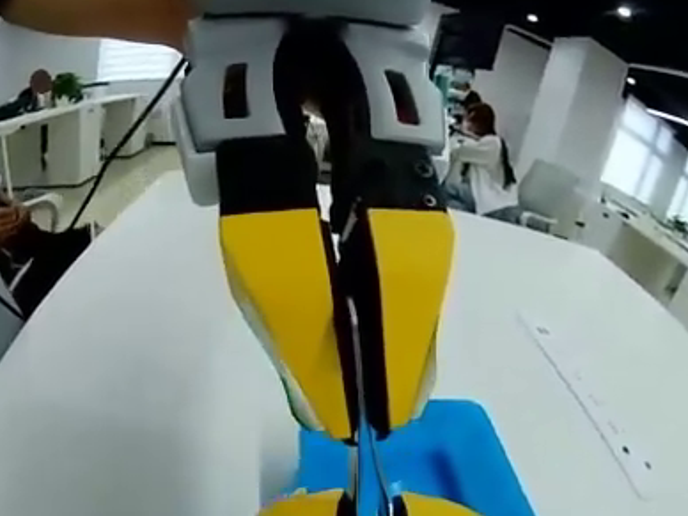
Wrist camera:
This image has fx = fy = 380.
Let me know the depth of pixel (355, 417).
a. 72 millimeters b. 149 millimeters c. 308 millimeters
a
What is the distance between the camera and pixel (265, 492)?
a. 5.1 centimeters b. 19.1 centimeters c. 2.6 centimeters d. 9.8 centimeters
b
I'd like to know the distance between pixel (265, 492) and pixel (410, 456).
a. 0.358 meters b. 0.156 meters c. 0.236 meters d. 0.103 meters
d
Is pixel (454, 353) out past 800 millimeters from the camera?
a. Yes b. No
b
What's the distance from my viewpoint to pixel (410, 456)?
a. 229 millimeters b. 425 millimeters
a
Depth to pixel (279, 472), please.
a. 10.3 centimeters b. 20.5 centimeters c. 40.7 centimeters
b
